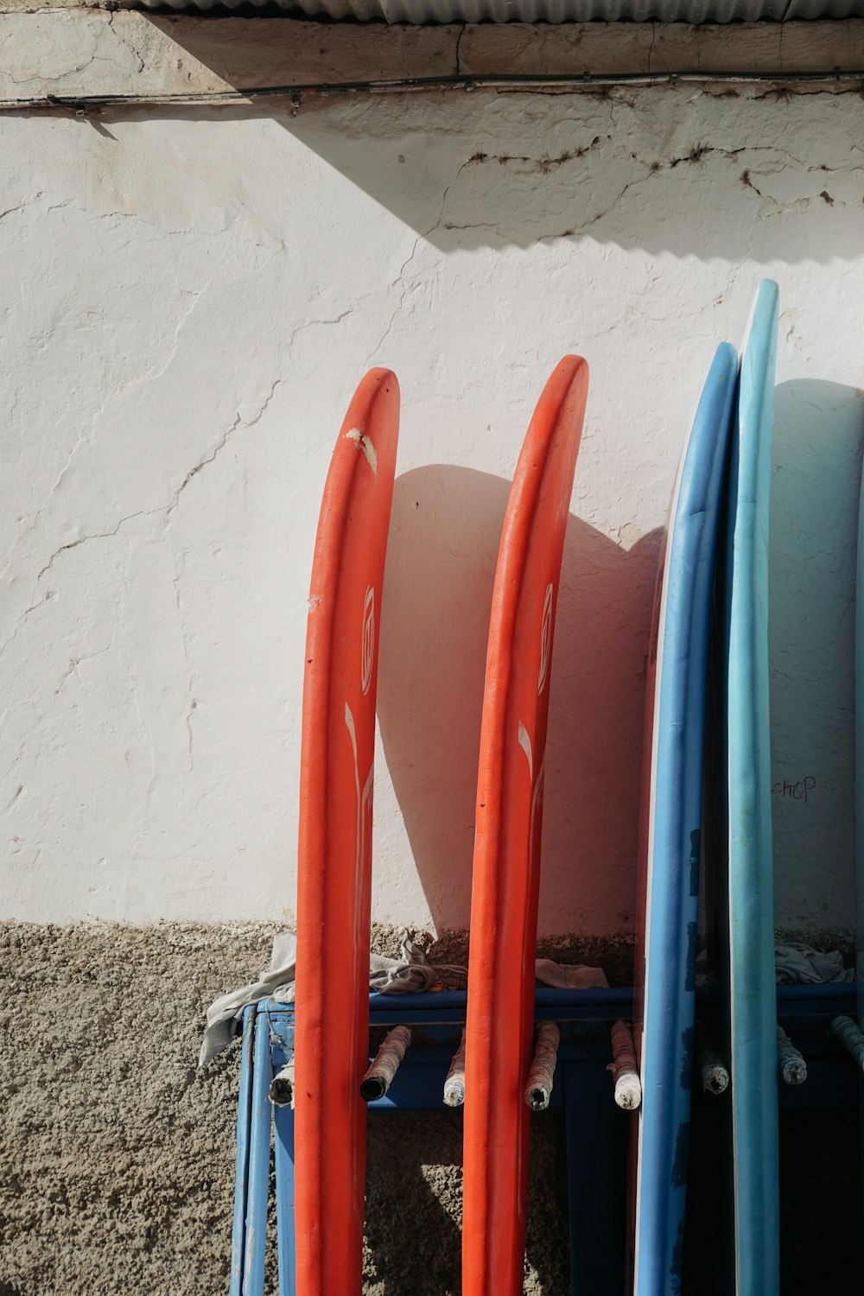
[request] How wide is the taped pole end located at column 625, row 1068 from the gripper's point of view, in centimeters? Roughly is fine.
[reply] I'd put it at 5 centimeters.
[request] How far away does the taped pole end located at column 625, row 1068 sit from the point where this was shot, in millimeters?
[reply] Close to 1707 millimeters.
